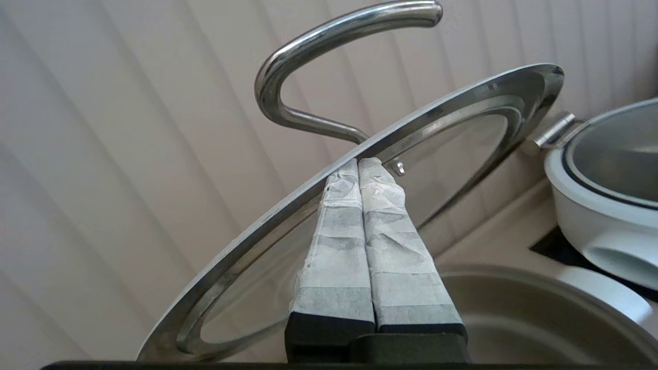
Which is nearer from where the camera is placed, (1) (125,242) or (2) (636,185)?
(1) (125,242)

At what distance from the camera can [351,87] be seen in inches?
16.03

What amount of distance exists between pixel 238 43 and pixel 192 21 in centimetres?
4.7

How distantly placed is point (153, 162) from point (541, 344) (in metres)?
0.453

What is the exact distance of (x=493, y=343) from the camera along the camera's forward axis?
0.383m

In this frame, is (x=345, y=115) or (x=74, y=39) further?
(x=345, y=115)

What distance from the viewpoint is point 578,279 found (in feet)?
1.095

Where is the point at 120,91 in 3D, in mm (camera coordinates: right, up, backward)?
(-199, 93, -317)

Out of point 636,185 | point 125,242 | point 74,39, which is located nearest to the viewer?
point 74,39

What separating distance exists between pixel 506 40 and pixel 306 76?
0.306 metres

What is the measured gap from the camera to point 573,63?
0.544m

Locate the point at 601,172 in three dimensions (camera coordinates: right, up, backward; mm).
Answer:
(381, 23, -464)

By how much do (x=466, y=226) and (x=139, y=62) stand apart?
494 millimetres

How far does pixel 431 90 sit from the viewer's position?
0.451 m

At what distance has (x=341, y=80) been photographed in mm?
400

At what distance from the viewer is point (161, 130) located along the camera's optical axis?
0.340 m

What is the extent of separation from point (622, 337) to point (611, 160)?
0.317 meters

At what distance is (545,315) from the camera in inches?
13.51

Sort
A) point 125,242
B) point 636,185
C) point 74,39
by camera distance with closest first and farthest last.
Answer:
1. point 74,39
2. point 125,242
3. point 636,185

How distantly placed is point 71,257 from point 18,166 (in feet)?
0.331

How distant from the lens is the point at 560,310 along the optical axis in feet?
1.068

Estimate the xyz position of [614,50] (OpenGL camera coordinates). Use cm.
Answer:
(49.3, 24.0, -57.5)

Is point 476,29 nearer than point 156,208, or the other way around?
point 156,208
